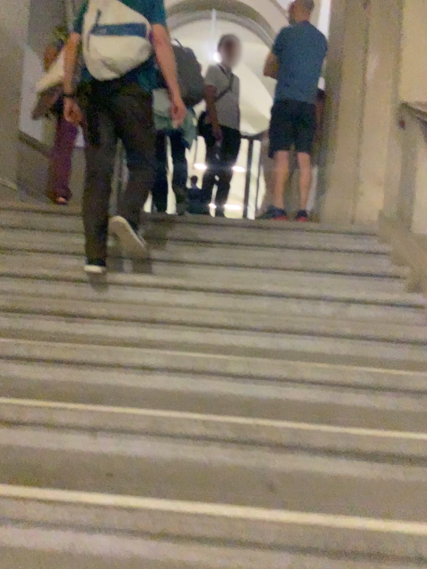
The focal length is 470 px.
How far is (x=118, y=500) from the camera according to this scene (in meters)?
1.38

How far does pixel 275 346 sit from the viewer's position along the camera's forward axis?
224 centimetres

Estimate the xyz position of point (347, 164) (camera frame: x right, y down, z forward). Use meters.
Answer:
(1.08, -0.92, 3.78)

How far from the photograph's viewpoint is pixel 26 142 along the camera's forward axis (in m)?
4.48

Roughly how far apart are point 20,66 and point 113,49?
2460mm

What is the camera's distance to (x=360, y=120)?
359 centimetres

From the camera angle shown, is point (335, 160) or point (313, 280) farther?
point (335, 160)

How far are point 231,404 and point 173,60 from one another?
2.81m

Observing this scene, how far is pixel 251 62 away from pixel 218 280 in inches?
113

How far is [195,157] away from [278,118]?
73 centimetres

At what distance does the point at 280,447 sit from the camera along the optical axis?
5.07ft

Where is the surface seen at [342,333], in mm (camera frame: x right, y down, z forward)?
(656, 278, 2373)

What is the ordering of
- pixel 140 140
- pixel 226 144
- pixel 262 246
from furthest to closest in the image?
pixel 226 144 → pixel 262 246 → pixel 140 140

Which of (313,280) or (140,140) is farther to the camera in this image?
(313,280)

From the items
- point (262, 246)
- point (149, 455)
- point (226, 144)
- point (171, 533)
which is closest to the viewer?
point (171, 533)

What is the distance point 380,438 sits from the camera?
64.6 inches

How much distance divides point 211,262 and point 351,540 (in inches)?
77.3

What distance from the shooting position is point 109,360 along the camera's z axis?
2025 millimetres

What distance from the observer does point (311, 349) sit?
88.3 inches

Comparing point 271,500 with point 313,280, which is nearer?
point 271,500

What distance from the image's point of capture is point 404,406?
6.18 feet

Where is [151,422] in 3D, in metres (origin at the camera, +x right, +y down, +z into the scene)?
(-0.22, 0.52, 1.70)

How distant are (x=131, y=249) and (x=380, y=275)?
1.56 metres
